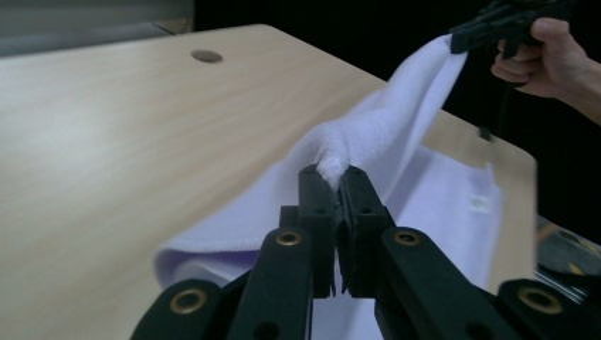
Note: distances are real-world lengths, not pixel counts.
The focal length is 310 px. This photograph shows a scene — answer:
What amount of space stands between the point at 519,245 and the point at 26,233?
452mm

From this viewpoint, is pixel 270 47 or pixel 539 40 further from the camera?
pixel 270 47

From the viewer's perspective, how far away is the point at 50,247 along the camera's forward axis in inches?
8.30

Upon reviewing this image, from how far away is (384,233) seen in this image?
7.3 cm

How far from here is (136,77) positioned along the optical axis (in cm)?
39.9

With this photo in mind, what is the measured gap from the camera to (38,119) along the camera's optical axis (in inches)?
11.80

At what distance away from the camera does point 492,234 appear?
0.339 metres

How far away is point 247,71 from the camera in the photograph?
49.1 centimetres

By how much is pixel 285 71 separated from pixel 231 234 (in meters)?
0.357

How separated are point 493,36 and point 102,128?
0.436 metres

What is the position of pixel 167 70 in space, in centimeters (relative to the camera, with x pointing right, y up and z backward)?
(-18.8, 14.2, -43.4)

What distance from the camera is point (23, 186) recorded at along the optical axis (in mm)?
241

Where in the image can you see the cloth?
(383, 133)

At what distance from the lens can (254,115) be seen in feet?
1.311

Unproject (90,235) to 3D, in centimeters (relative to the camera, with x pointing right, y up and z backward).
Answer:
(-15.5, -4.8, -22.4)

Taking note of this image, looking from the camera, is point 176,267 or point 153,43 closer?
point 176,267

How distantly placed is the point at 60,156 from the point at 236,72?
10.79 inches
